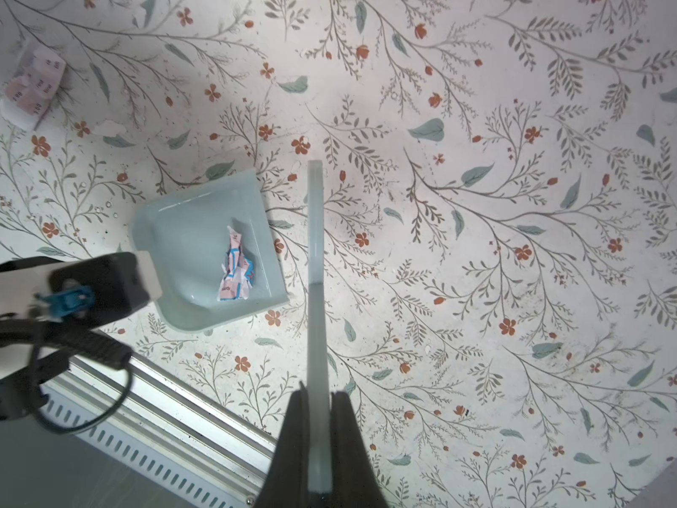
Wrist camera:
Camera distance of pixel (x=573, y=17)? approx. 258 mm
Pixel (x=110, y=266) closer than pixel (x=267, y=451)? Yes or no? yes
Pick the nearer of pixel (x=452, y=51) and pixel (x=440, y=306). pixel (x=452, y=51)
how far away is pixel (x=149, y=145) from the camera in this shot approx. 263 mm
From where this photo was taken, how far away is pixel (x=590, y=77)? approx. 269 mm
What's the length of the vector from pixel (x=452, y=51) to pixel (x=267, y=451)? approx. 442 mm
